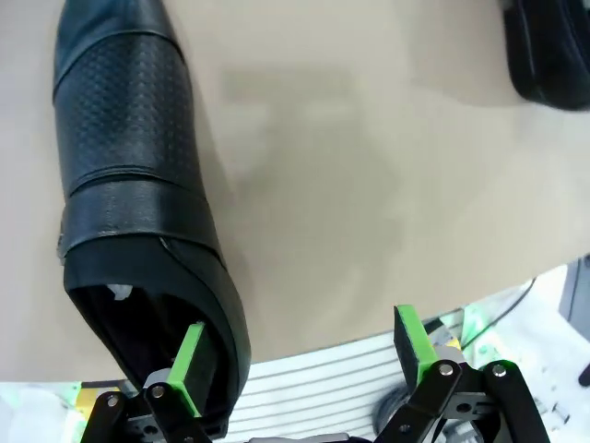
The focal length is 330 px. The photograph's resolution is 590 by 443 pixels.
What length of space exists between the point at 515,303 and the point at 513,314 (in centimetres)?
1.8

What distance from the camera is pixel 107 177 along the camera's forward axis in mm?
125

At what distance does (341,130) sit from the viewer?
204 mm

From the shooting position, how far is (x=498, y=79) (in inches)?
8.08

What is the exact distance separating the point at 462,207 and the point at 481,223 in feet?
0.092

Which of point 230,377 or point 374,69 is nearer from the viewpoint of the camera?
point 230,377

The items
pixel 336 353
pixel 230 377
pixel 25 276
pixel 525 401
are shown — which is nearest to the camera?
pixel 525 401

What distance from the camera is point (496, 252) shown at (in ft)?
0.849

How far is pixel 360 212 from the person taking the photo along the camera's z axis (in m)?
0.225

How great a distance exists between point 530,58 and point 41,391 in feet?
2.415

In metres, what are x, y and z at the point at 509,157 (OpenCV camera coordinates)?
(0.172, -0.057, 0.229)

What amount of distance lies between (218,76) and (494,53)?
201 mm

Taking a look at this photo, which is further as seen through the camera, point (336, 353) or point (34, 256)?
point (336, 353)

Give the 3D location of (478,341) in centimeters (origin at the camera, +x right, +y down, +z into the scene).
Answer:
(28.3, 17.8, 44.7)

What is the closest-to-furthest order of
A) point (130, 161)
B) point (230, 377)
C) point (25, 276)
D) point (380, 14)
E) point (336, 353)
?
point (130, 161) → point (230, 377) → point (380, 14) → point (25, 276) → point (336, 353)

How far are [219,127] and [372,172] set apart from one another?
10.3 cm

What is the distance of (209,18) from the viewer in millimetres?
168

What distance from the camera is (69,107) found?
131 mm

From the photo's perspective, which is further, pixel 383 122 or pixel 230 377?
pixel 383 122

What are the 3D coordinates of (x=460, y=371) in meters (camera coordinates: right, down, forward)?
(0.050, 0.044, 0.088)

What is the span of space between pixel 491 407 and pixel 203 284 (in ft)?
0.383

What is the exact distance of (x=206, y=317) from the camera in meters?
0.140

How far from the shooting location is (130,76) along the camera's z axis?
13.2 centimetres
